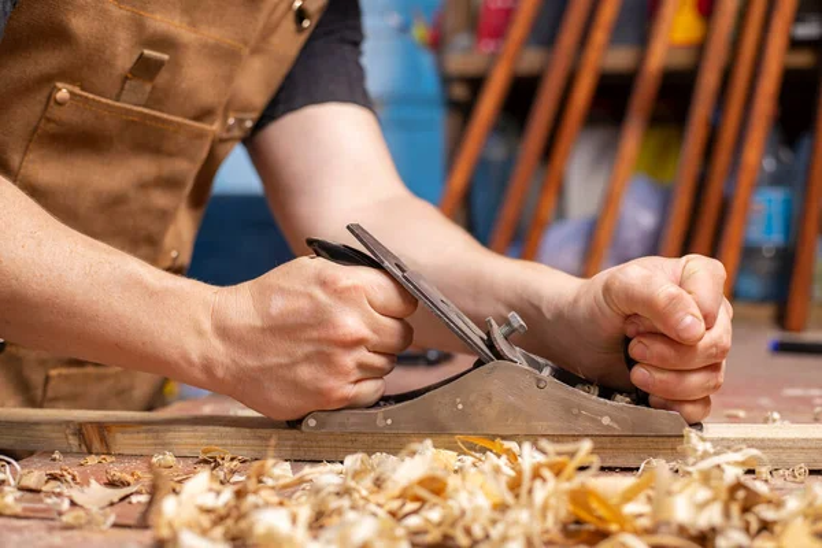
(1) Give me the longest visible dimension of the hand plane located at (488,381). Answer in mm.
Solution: 252mm.
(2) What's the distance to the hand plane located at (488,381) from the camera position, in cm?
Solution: The camera is 85.0cm from the hand plane located at (488,381).
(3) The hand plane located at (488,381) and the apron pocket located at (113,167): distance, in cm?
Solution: 33.8cm
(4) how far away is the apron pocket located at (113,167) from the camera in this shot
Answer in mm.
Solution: About 1015mm from the camera.
